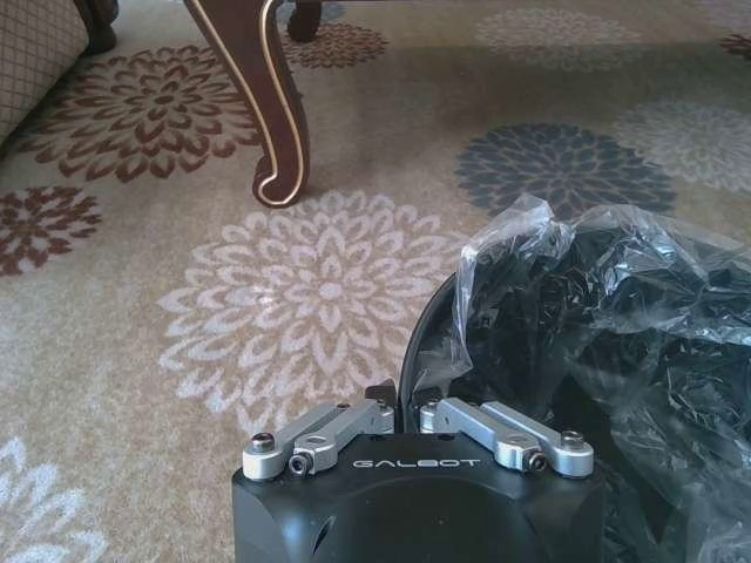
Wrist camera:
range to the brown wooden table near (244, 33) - 563 mm
